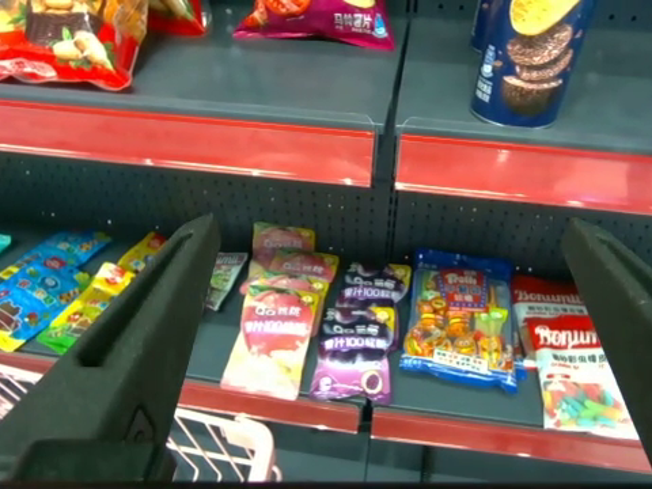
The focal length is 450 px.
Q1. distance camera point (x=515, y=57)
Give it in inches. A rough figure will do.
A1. 11 in

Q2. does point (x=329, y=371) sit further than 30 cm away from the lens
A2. yes

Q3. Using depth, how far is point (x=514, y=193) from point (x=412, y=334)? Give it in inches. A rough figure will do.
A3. 14 in

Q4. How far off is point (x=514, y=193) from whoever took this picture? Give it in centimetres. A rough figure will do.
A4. 31 cm

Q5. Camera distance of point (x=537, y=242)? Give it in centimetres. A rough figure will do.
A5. 71 cm

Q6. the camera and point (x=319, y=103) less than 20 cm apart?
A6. no

